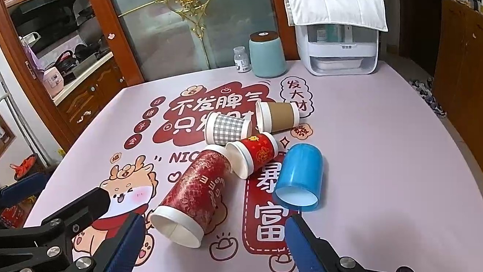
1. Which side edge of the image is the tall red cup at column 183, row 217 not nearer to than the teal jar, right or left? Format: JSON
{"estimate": "right"}
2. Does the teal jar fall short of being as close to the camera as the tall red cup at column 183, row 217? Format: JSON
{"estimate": "yes"}
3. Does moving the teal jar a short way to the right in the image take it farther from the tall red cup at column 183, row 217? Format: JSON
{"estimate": "yes"}
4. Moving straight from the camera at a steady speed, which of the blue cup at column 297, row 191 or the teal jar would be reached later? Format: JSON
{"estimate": "the teal jar"}
